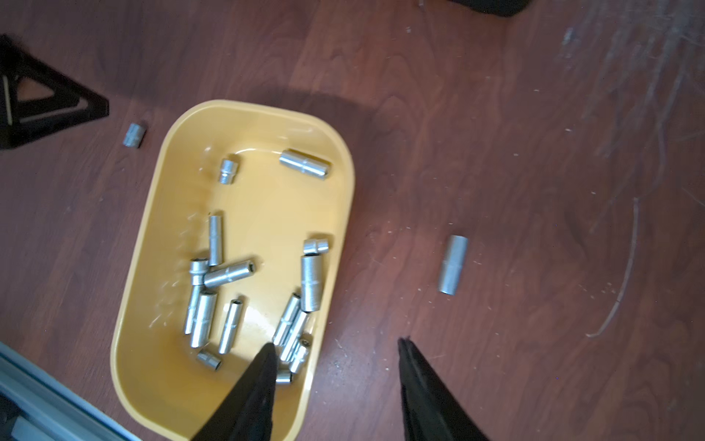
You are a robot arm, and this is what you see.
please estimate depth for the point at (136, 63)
The range from the camera to the point at (136, 63) is 0.284 m.

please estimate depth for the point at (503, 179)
The range from the camera to the point at (503, 179) is 0.225 m.

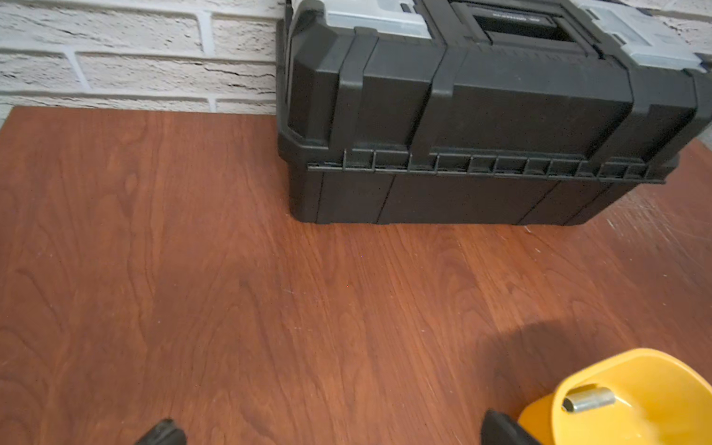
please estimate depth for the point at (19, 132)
The range from the camera to the point at (19, 132) is 0.352 m.

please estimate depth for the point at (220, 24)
The range from the camera to the point at (220, 24) is 0.369 m.

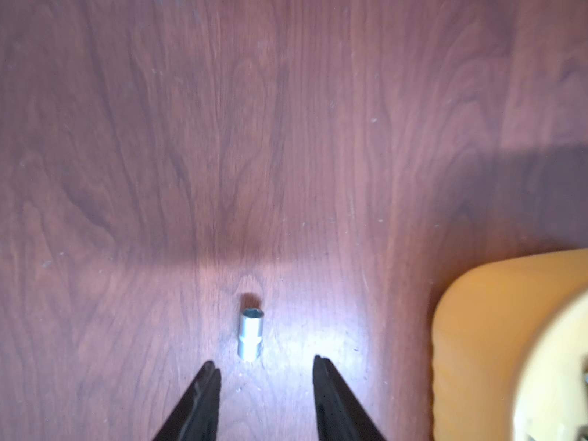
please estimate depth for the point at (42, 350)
The range from the camera to the point at (42, 350) is 0.128 m.

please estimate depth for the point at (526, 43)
The range from the camera to the point at (526, 43) is 0.163 m.

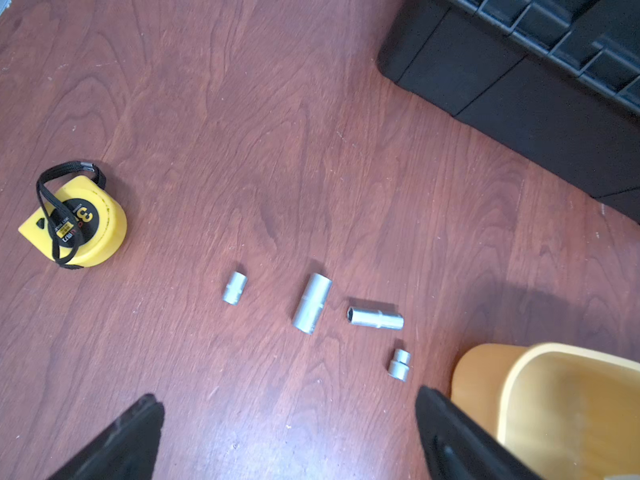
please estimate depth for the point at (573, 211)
The range from the camera to the point at (573, 211) is 0.330 m.

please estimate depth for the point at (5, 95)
The range from the camera to the point at (5, 95) is 0.197 m.

